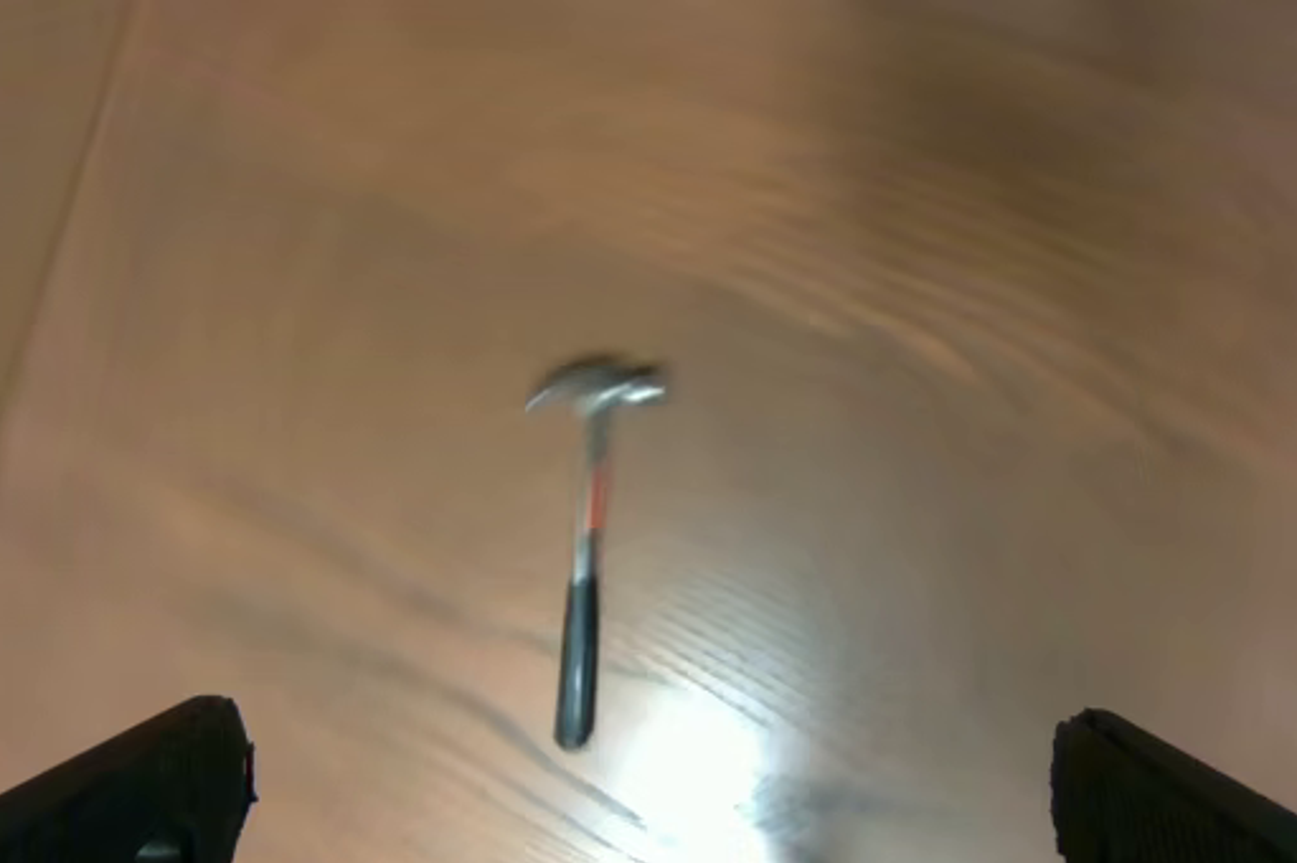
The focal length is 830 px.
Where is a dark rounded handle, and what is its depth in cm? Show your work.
Pixel: (577, 686)
Edge pixels: (572, 750), (586, 578)
Size in pixels = sqrt((586 - 572)^2 + (750 - 578)^2) = 173 px
Actual size ≈ 8.5 cm
Distance = focal length * actual size / size in pixels = 830 * 8.5 / 173 = 40.8 cm
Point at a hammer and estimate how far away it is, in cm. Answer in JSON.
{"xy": [600, 382], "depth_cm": 40.3}
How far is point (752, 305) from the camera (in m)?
0.387
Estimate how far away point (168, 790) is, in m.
0.081
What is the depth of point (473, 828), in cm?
41.9
